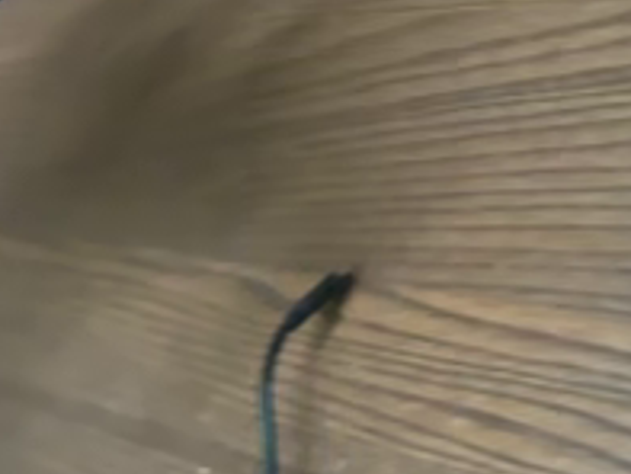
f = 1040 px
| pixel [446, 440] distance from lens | 34 centimetres |
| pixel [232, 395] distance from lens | 41 centimetres |
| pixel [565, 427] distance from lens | 31 centimetres |
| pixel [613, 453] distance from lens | 30 centimetres |
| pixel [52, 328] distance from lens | 50 centimetres |
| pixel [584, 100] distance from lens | 36 centimetres |
